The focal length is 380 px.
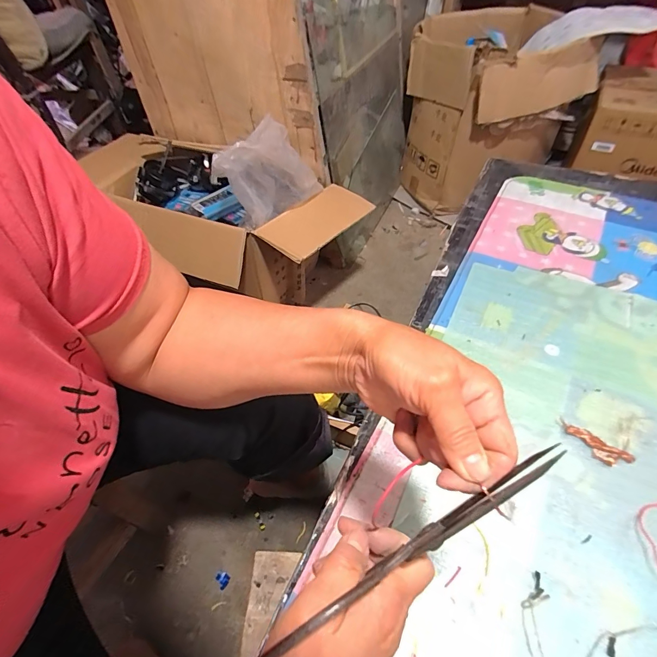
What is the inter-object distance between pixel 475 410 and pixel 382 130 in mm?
1163

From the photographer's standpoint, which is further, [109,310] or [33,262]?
[109,310]

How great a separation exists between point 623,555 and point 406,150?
1221mm

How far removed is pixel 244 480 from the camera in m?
0.743

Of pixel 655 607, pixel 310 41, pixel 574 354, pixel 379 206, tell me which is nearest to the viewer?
pixel 655 607

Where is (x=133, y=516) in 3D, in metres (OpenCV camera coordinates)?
(-0.304, 0.293, 0.592)

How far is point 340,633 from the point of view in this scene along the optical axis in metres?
0.186

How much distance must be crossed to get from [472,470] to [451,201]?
3.744ft

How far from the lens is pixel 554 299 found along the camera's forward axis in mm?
621

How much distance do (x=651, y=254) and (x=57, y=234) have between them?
0.869 metres

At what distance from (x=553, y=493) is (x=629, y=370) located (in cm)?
22.4

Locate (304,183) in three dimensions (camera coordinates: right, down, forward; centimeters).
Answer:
(-5.1, -30.3, 79.6)

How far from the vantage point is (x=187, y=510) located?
0.716 m

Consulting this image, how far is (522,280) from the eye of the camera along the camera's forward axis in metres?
0.656

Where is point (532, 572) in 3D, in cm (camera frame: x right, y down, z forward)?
(20.8, 24.8, 38.6)

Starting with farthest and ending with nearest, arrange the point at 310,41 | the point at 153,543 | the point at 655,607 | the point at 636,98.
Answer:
the point at 636,98 → the point at 310,41 → the point at 153,543 → the point at 655,607

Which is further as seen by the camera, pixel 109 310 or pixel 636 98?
pixel 636 98

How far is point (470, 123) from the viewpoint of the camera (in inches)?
40.05

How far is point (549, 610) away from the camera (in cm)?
36.5

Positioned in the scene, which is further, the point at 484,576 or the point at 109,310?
the point at 484,576

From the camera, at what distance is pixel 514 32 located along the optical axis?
1119mm

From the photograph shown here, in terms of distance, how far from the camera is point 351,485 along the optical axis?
0.455m

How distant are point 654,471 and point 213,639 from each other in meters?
0.667
